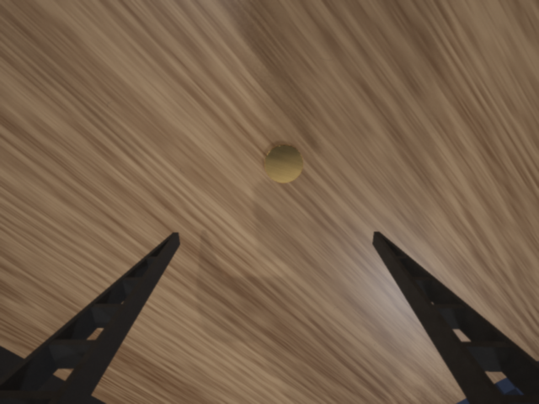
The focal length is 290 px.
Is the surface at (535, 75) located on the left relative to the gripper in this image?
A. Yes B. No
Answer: B
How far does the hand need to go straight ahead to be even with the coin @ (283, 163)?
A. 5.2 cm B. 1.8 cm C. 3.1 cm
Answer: C
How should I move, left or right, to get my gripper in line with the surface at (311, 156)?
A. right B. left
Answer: A
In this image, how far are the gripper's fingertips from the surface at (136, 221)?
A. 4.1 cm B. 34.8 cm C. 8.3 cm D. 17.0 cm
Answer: C
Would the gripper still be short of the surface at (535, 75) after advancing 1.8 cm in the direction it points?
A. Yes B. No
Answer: A
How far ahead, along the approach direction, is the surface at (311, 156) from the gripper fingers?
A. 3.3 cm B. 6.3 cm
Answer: A
